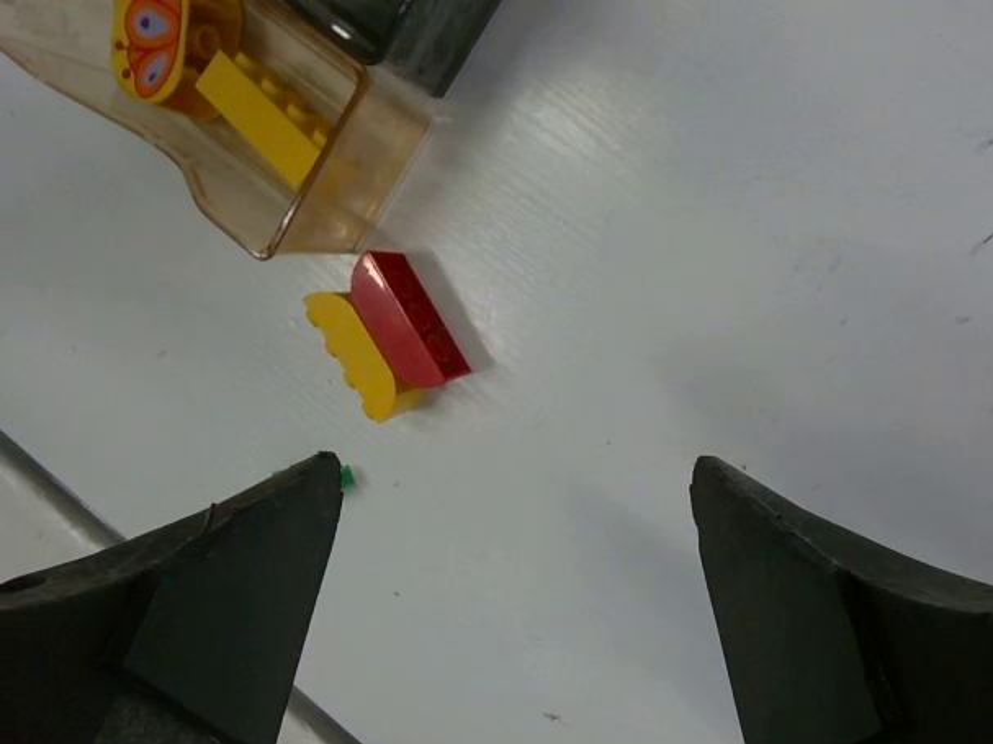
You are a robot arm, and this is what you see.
**What's the spacing between the jaw tips and the yellow lego @ (267, 113)? (Unit: centimeters)**
20.4 cm

